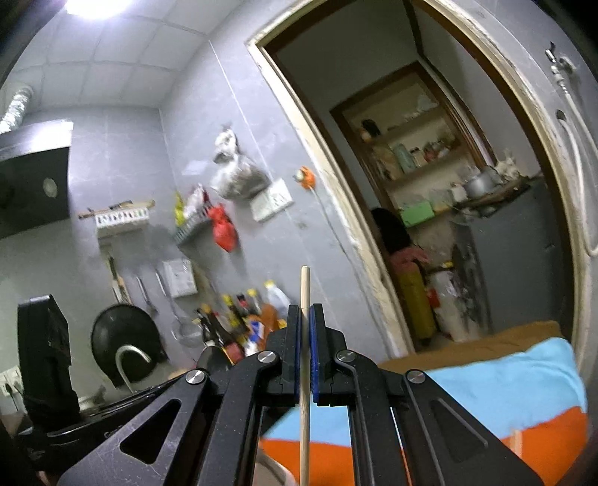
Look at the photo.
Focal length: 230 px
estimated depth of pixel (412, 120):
4.8 feet
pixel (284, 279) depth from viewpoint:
2.7 feet
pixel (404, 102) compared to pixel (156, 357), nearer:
pixel (156, 357)
